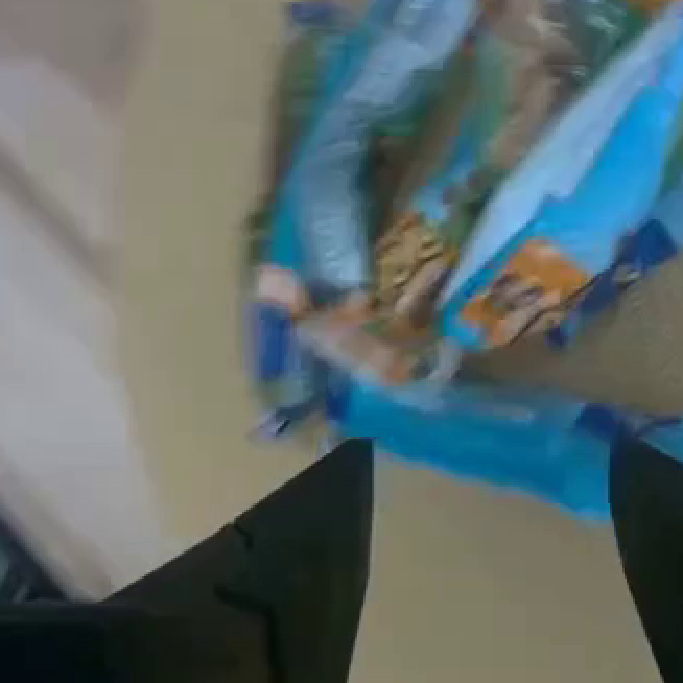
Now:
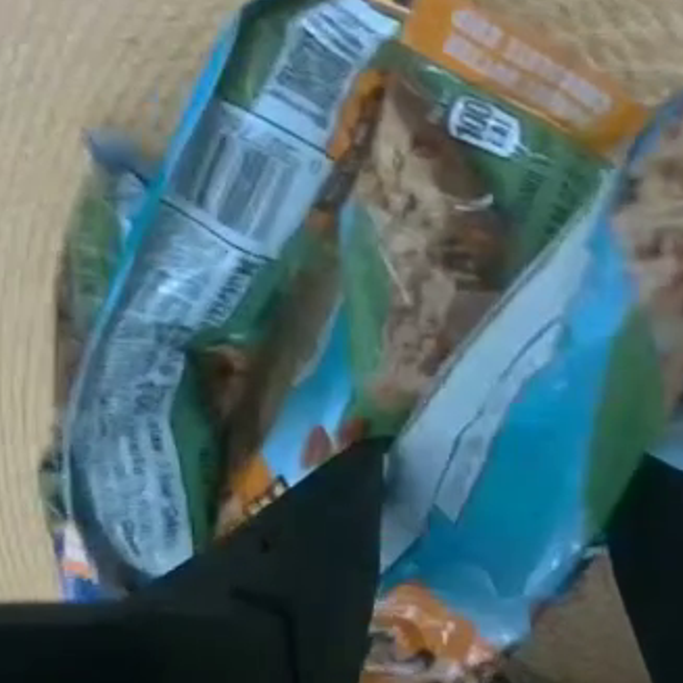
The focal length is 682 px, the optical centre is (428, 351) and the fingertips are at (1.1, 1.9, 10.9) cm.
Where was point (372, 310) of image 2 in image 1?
[496, 107]
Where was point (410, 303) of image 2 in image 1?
[520, 101]
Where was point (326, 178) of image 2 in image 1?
[473, 18]
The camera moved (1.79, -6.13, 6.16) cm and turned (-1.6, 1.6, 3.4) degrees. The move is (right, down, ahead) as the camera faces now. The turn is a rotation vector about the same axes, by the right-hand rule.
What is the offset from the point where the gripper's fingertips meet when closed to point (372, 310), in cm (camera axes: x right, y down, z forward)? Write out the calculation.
Same point in image 1: (496, 107)
Lens distortion: small
Corrected for the turn = (496, 107) rotated by (1.6, -1.6, -3.4) degrees = (462, 83)
Shift in y = 83 − 310 = -227 px
Pixels from centre = 83 − 351 = -268 px
Depth = (focal length × move down − pixels from centre × move ahead) / shift = (682 × (-6.13) − (-268) × 6.16) / (-227) = (-4180.66 − (-1650.88)) / (-227) = -2529.78 / (-227) = 11.1 cm
Right of the camera = (x − centre x) × depth / focal length = (372 − 428) × 11.1 / 682 = -0.9 cm
Down from the camera = (y − centre y) × depth / focal length = (310 − 351) × 11.1 / 682 = -0.7 cm
Offset = (right, down, depth) − fingertips = (-0.9, -0.7, 11.1) − (1.1, 1.9, 10.9) = (-2.0, -2.6, 0.2) cm
Is that point where the fingertips would close? no
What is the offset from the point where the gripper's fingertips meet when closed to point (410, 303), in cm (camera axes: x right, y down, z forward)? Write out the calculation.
Same point in image 1: (520, 101)
Lens distortion: small
Corrected for the turn = (520, 101) rotated by (1.6, -1.6, -3.4) degrees = (486, 75)
Shift in y = 75 − 303 = -228 px
Pixels from centre = 75 − 351 = -276 px
Depth = (focal length × move down − pixels from centre × move ahead) / shift = (682 × (-6.13) − (-276) × 6.16) / (-228) = (-4180.66 − (-1700.16)) / (-228) = -2480.5 / (-228) = 10.9 cm
Right of the camera = (x − centre x) × depth / focal length = (410 − 428) × 10.9 / 682 = -0.3 cm
Down from the camera = (y − centre y) × depth / focal length = (303 − 351) × 10.9 / 682 = -0.8 cm
Offset = (right, down, depth) − fingertips = (-0.3, -0.8, 10.9) − (1.1, 1.9, 10.9) = (-1.4, -2.7, 0.0) cm
Is that point where the fingertips would close? no
